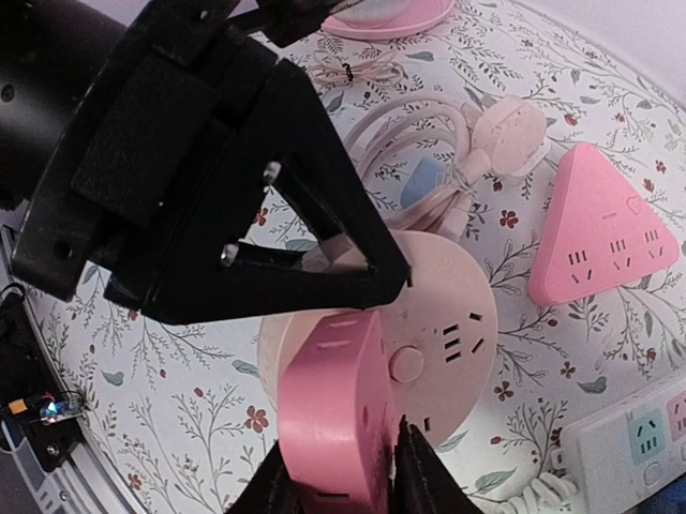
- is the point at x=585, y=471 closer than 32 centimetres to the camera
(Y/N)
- Y
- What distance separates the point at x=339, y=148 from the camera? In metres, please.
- I'd estimate 0.091 metres.
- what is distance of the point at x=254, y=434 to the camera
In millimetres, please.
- Approximately 237 millimetres.
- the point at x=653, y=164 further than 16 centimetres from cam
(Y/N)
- Y
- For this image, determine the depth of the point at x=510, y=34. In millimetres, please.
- That's 362 millimetres.
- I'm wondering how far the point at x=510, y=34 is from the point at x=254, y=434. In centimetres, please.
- roughly 49.8 centimetres
